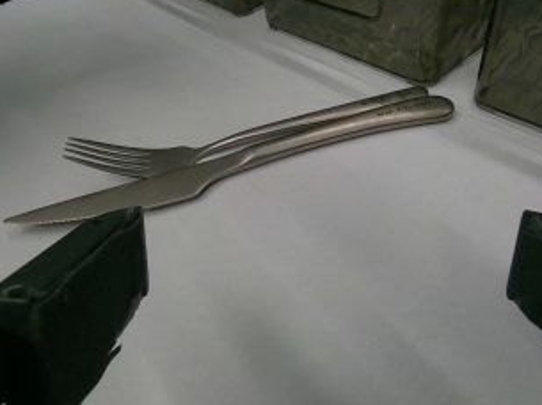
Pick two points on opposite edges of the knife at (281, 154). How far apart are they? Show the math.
True size ≈ 20.7 cm
Opposite edges: (49, 223), (451, 104)
Apparent size = √((451 − 49)² + (223 − 104)²) = 419 px
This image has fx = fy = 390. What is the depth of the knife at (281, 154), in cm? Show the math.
Distance = focal length × true size / apparent size = 390 × 20.7 / 419 = 19.3 cm
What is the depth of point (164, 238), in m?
0.174
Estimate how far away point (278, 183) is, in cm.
18.5
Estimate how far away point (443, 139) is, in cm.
18.6
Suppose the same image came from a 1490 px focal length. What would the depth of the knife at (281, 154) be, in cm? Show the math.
Distance = focal length × true size / apparent size = 1490 × 20.7 / 419 = 73.6 cm
